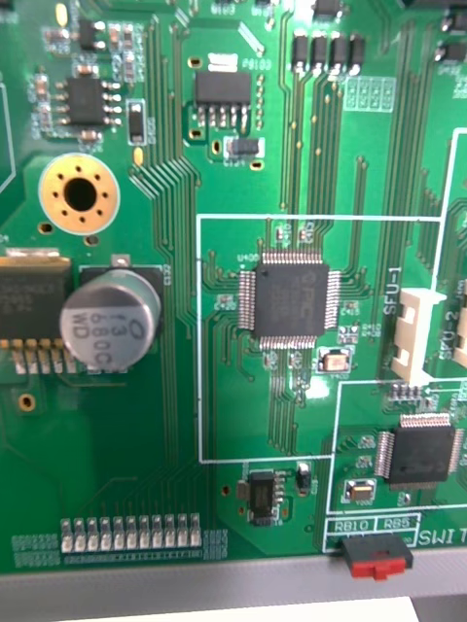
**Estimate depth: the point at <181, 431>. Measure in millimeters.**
Approx. 56 mm

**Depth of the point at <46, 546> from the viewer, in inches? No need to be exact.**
Approx. 2 in

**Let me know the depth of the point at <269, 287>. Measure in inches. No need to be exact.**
Approx. 2 in

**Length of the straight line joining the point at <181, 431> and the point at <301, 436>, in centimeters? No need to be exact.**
Approx. 2 cm

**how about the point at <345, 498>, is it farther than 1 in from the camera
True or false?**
True

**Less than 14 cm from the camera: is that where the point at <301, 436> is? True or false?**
True

